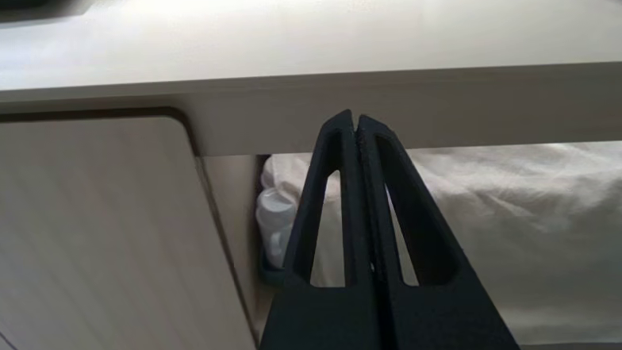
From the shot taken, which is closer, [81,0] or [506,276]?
[81,0]

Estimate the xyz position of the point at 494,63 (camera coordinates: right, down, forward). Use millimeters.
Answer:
(163, -99, 457)

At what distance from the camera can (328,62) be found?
47.6 cm

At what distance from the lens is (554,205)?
761 mm

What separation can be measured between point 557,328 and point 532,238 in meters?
0.15

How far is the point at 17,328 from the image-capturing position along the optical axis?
820mm

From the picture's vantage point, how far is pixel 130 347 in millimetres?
853

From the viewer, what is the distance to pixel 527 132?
20.05 inches

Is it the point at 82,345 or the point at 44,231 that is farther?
the point at 82,345

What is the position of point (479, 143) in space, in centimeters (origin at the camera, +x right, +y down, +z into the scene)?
(17.0, -3.2, 52.1)

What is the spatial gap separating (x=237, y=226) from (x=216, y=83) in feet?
0.96

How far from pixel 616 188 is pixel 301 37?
53.2cm

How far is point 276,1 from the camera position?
1.865 ft

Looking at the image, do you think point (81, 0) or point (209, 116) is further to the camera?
point (81, 0)

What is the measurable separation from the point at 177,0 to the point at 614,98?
46.7cm

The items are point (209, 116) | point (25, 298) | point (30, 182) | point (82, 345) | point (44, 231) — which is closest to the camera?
point (209, 116)

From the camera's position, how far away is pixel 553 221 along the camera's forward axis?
76.6 cm

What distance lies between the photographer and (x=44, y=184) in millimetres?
566

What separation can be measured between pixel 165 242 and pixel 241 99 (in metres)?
0.24

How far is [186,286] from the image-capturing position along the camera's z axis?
28.09 inches

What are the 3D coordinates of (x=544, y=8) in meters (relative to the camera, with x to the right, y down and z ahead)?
(0.237, -0.169, 0.519)

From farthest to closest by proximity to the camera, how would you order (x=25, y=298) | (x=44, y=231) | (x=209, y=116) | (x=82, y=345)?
(x=82, y=345)
(x=25, y=298)
(x=44, y=231)
(x=209, y=116)

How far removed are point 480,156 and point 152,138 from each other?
0.51 m
